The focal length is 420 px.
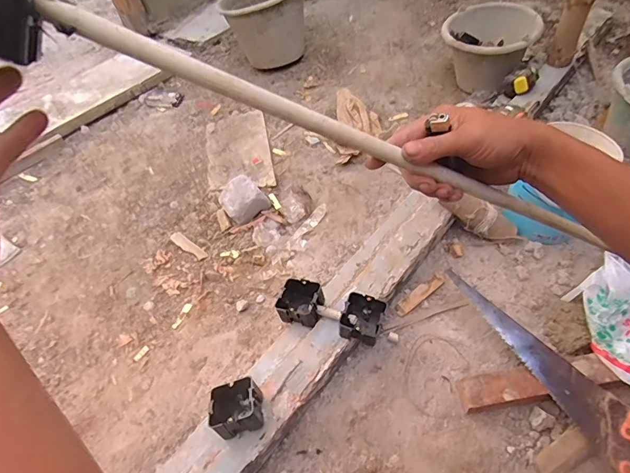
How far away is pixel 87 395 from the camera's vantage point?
0.802m

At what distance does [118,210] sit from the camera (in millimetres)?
1164

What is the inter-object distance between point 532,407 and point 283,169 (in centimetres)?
79.7

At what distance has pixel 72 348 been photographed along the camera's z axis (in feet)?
2.918

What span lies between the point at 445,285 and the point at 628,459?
0.395 metres

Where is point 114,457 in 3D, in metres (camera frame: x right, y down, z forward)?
(-0.337, 0.375, 0.708)

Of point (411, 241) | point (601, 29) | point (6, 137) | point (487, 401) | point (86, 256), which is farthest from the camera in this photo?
point (601, 29)

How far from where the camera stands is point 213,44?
166.8 cm

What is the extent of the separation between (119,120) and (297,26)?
0.656 meters

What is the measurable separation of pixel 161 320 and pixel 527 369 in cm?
70.5

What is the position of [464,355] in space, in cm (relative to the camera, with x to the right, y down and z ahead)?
(26.9, 21.3, 72.0)

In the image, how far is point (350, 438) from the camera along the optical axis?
0.654 m

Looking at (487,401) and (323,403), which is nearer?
(487,401)

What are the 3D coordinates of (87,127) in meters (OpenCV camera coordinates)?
(-0.724, -0.345, 1.429)

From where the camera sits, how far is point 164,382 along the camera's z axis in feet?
2.544

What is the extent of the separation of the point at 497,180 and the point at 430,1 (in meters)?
1.653

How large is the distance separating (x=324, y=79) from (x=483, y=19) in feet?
1.691

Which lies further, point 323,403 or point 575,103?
point 575,103

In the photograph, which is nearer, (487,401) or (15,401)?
(15,401)

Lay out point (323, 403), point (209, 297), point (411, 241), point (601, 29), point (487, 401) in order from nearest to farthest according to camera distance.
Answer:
point (487, 401) < point (323, 403) < point (411, 241) < point (209, 297) < point (601, 29)

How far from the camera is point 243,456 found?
23.89 inches

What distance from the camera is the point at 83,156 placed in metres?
1.350

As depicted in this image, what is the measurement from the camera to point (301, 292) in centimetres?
75.4
